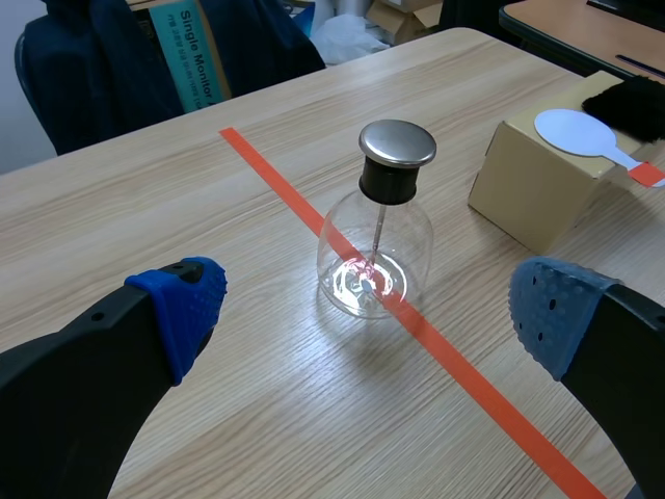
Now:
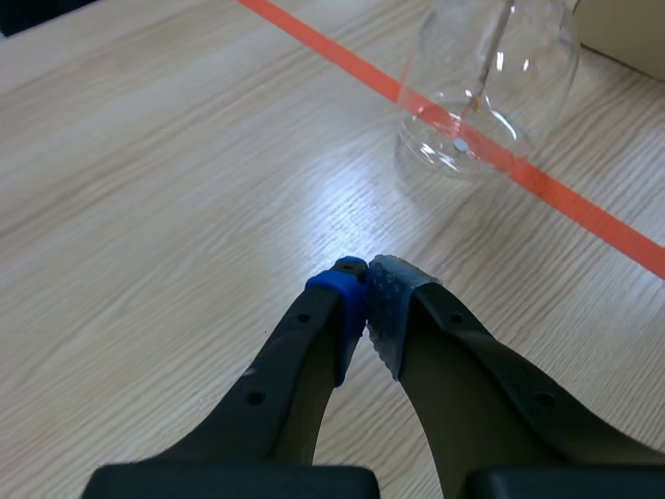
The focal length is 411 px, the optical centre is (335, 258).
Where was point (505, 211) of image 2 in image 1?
[385, 344]
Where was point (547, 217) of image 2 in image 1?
[415, 353]
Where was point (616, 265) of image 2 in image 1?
[456, 397]
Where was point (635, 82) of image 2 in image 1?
[511, 248]
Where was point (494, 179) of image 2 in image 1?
[383, 319]
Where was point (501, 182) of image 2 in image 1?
[388, 322]
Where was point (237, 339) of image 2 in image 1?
[169, 421]
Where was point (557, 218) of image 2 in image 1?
[423, 354]
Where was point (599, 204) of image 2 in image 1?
[456, 346]
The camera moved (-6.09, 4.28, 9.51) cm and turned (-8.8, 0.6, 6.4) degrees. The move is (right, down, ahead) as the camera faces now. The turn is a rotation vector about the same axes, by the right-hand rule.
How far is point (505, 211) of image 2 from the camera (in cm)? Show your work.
Match in image 1: (385, 344)
Lens distortion: small
With the camera's turn undone = (385, 344) rotated by (8.8, -0.6, -6.4) degrees = (385, 274)
Parallax in x = 385 - 505 = -120 px
Pixels from centre = 385 - 335 = 50 px
Depth = (focal length × move right - pixels from centre × move ahead) / parallax = (411 × (-6.09) - 50 × 9.51) / (-120) = (-2502.99 - 475.5) / (-120) = -2978.49 / (-120) = 24.8 cm
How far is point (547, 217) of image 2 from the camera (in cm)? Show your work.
Match in image 1: (415, 353)
Lens distortion: small
With the camera's turn undone = (415, 353) rotated by (8.8, -0.6, -6.4) degrees = (415, 279)
Parallax in x = 415 - 547 = -132 px
Pixels from centre = 415 - 335 = 80 px
Depth = (focal length × move right - pixels from centre × move ahead) / parallax = (411 × (-6.09) - 80 × 9.51) / (-132) = (-2502.99 - 760.8) / (-132) = -3263.79 / (-132) = 24.7 cm
